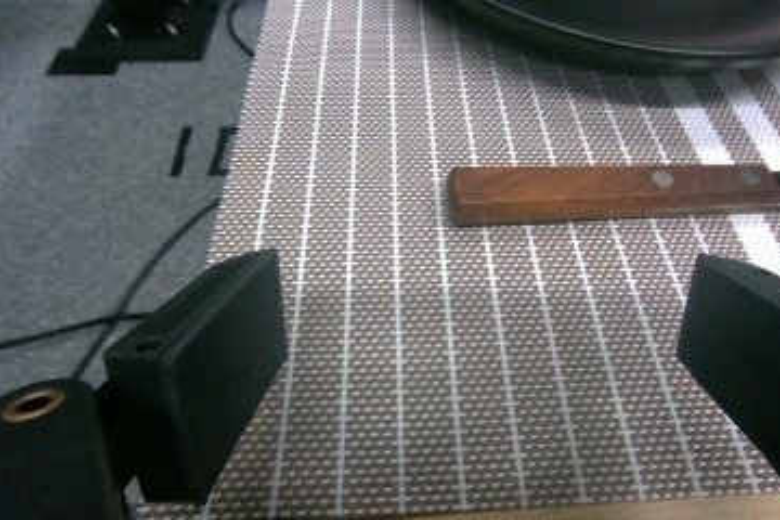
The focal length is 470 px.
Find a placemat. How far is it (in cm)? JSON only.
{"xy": [414, 326], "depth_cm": 12.3}
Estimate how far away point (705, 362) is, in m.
0.09
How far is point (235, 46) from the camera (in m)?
1.28
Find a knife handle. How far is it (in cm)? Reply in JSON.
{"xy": [614, 191], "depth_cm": 13.5}
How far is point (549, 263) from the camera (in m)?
0.13
